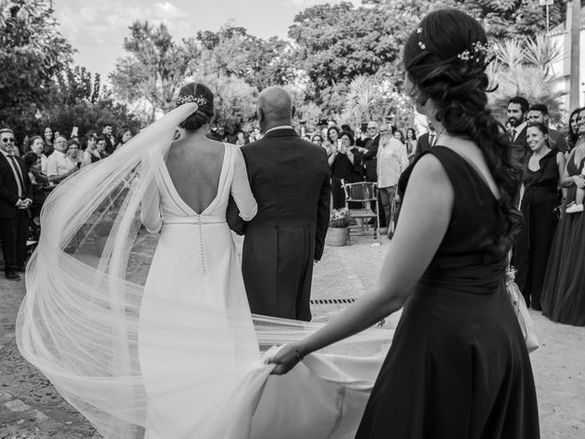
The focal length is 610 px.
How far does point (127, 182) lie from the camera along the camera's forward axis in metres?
3.77

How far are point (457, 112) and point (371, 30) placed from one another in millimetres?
47969

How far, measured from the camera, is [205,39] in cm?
7213

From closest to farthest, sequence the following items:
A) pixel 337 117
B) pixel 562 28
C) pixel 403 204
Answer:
1. pixel 403 204
2. pixel 562 28
3. pixel 337 117

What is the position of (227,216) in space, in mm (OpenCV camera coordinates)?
(-448, -22, 4197)

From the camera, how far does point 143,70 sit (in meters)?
55.7

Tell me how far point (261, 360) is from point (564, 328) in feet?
16.4

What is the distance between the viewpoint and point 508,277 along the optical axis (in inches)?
89.2

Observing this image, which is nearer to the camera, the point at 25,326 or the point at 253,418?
the point at 253,418

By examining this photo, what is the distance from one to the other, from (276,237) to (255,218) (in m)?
0.21

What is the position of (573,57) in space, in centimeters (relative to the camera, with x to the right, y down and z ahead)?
(843, -485, 1833)

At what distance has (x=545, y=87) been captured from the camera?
61.0ft

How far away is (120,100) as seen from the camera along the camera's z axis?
189ft

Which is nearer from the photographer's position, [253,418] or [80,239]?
[253,418]

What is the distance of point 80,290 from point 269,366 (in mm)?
1685

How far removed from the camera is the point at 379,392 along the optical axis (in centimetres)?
190

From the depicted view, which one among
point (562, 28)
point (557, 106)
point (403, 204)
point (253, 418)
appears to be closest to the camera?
point (403, 204)

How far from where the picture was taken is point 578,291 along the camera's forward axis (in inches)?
250

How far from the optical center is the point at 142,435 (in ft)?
11.6

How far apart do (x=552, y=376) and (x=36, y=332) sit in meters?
3.87

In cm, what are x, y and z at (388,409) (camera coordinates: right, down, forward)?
(29, 57, 184)

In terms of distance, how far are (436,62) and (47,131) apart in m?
13.7

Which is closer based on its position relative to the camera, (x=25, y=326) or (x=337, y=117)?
(x=25, y=326)
